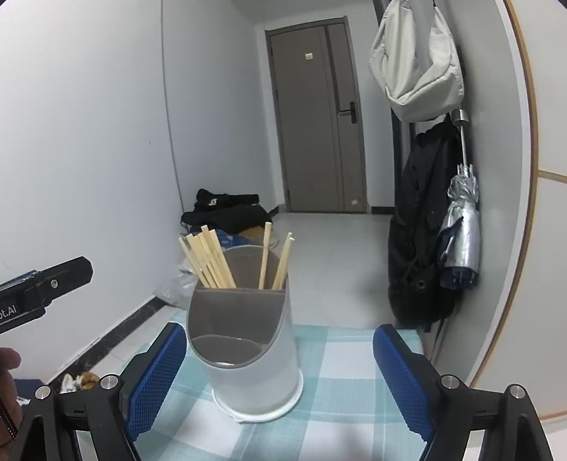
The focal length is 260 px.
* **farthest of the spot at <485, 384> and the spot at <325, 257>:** The spot at <325, 257>
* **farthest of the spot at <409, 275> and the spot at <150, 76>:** The spot at <150, 76>
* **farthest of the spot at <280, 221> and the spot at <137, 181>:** The spot at <280, 221>
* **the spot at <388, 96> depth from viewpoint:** 45 cm
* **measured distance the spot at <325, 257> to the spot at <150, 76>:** 153 cm
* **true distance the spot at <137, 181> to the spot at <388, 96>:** 116 cm
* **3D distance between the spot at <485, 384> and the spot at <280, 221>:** 230 cm
